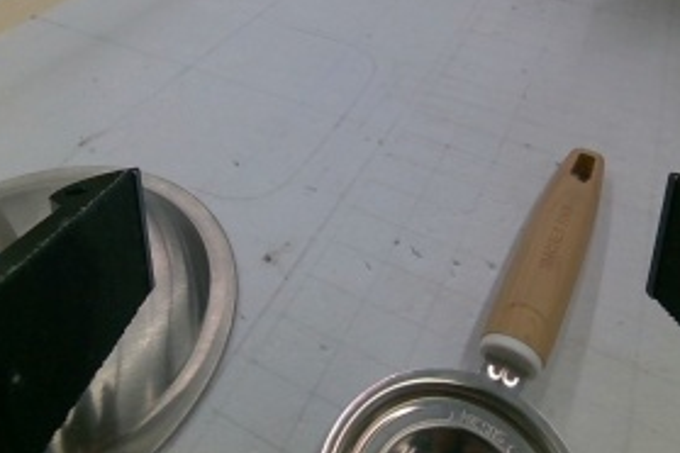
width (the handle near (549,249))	2.4 centimetres
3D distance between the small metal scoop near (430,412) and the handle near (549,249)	7.4 centimetres
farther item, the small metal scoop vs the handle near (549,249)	the handle
